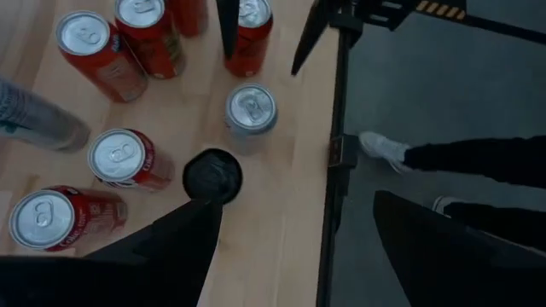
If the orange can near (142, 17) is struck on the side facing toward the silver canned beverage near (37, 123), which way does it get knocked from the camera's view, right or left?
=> right
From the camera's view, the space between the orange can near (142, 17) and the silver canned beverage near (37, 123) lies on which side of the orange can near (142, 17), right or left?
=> left
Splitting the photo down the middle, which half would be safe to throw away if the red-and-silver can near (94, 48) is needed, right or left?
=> right
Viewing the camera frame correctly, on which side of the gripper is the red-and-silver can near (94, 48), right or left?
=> left
